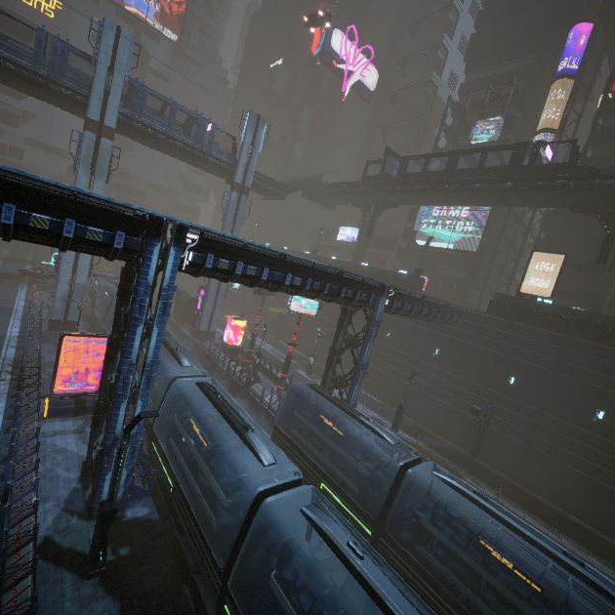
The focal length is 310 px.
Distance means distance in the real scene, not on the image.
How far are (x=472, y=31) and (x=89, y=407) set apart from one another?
7867 cm

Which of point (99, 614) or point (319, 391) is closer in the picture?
point (99, 614)

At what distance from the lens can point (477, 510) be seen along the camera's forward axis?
19499 millimetres

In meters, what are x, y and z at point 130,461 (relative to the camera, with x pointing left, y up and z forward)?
(7.12, -6.17, 12.61)

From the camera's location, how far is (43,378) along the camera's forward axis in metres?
21.1

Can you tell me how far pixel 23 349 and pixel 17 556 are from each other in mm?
17099

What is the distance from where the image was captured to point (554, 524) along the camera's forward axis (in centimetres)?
2014

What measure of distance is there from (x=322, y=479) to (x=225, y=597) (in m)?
7.31

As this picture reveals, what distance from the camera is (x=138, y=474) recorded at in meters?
14.6

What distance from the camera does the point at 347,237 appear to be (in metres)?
61.3

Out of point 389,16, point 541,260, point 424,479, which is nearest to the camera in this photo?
point 424,479

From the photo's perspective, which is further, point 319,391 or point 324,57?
point 324,57

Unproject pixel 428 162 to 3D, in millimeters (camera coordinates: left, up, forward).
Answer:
(-13175, 15864, 34020)

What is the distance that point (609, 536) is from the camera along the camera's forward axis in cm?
2048

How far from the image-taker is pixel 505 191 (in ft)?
93.8

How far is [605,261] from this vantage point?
24705 mm

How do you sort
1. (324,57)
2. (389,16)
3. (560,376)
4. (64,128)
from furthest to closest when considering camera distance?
1. (64,128)
2. (389,16)
3. (324,57)
4. (560,376)

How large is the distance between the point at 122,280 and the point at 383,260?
47.1 meters

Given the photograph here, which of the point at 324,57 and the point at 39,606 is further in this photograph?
the point at 324,57

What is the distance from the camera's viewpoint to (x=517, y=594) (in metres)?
10.1

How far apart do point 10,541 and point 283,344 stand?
122ft

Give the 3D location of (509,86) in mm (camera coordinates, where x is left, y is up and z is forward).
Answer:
(-25657, 28167, 39556)

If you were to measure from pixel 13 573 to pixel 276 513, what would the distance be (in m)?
8.14
